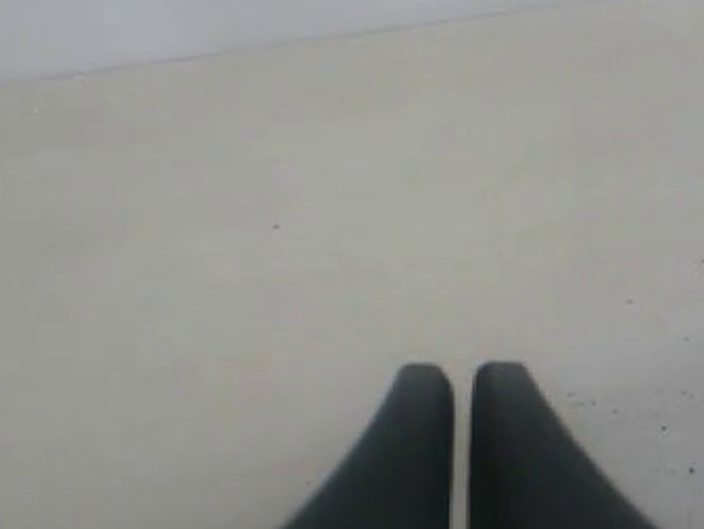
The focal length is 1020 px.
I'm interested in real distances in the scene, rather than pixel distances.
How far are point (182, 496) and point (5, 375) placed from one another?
11.3 centimetres

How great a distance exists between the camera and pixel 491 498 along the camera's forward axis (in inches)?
3.29

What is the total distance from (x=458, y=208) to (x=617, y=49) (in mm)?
203

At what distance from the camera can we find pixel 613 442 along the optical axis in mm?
366

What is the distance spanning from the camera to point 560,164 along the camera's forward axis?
1.720 ft

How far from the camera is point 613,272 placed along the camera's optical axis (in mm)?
445

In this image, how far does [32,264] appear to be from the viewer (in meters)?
0.51

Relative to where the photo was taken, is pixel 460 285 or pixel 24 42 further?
pixel 24 42

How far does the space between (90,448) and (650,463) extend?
206 mm

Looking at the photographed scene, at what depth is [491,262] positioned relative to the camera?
1.519 feet

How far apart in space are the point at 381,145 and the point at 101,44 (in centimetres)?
22.0

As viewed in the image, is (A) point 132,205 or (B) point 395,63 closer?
(A) point 132,205

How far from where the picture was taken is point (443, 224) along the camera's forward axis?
1.617 ft

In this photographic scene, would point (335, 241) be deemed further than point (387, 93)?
No

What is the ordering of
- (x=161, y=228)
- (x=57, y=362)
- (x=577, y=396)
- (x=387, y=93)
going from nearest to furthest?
(x=577, y=396) < (x=57, y=362) < (x=161, y=228) < (x=387, y=93)

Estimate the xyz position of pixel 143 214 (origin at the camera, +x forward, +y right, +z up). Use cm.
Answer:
(53.4, -10.4, 2.6)

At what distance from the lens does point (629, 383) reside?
38.9 centimetres

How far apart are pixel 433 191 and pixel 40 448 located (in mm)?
219

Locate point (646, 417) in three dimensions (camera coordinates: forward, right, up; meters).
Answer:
(0.374, 0.108, -0.056)

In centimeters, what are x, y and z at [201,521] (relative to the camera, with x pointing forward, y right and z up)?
(36.5, -5.0, -8.7)

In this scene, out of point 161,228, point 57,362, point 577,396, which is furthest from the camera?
point 161,228

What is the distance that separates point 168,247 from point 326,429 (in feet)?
0.51

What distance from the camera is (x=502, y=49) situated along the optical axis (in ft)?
2.13
